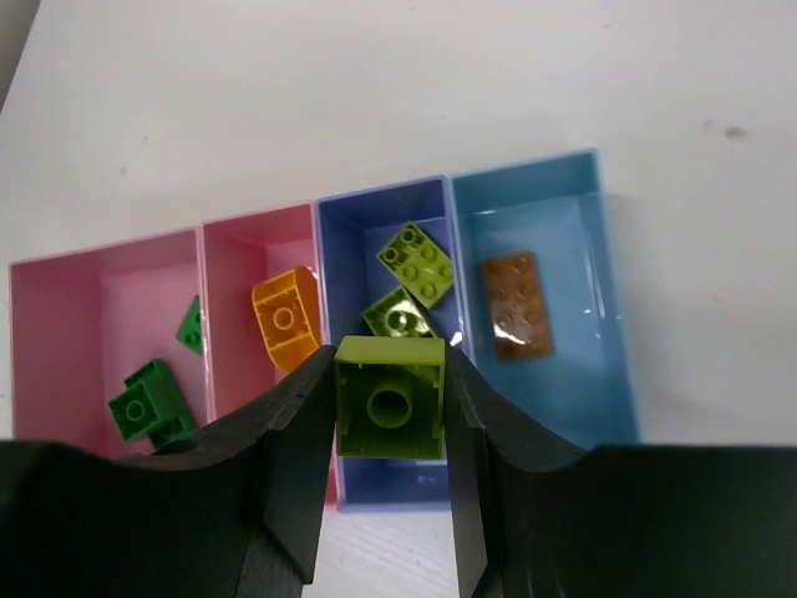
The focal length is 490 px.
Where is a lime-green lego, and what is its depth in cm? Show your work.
Position in the image: (389, 379)
Edge pixels: (387, 457), (390, 338)
Apparent size = √((390 - 387)² + (457 - 338)²) = 119 px
Physical size ≈ 3.4 cm
Distance = focal length · physical size / apparent size = 490 · 3.4 / 119 = 14.0 cm
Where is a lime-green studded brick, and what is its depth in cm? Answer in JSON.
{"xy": [396, 314], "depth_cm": 30.1}
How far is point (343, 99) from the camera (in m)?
0.35
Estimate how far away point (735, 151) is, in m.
0.28
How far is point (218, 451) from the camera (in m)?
0.07
